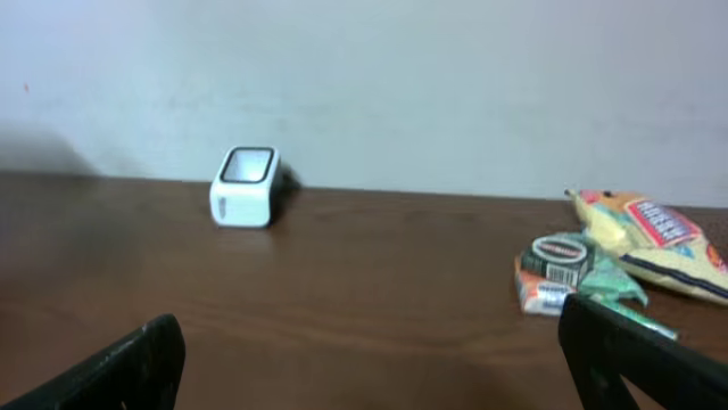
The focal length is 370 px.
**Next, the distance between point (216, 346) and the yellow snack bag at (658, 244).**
That's roughly 50.9 centimeters.

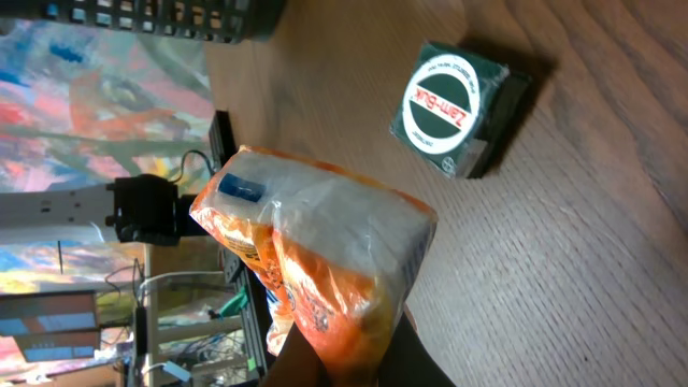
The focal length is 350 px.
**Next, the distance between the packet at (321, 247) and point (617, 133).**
That's roughly 15.8 centimeters.

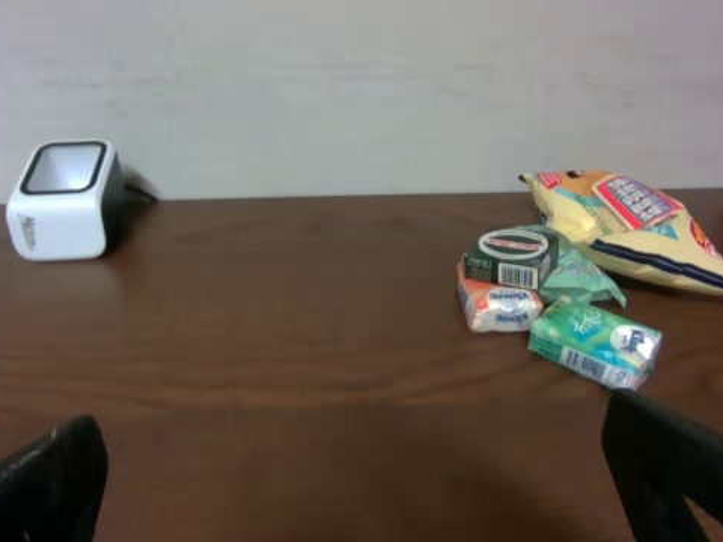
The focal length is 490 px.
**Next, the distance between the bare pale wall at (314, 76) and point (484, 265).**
That's roughly 30.2 centimeters.

